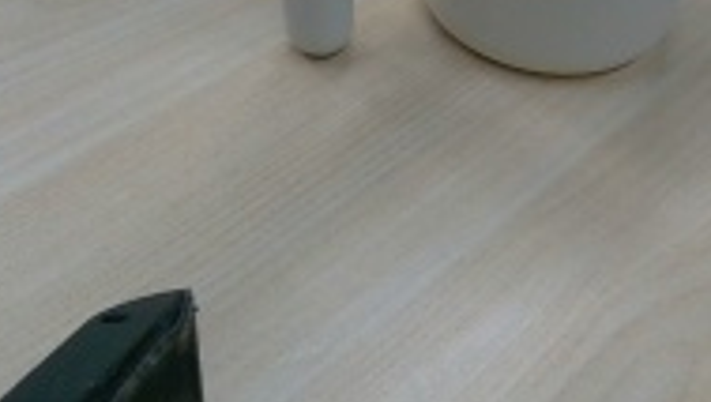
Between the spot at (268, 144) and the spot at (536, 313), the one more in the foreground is the spot at (536, 313).
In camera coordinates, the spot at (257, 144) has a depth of 7.8 inches.
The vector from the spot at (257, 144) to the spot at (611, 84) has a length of 3.7 inches.
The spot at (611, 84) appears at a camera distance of 8.4 inches.
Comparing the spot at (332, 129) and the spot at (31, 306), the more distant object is the spot at (332, 129).
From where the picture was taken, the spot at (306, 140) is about 7.8 inches away.
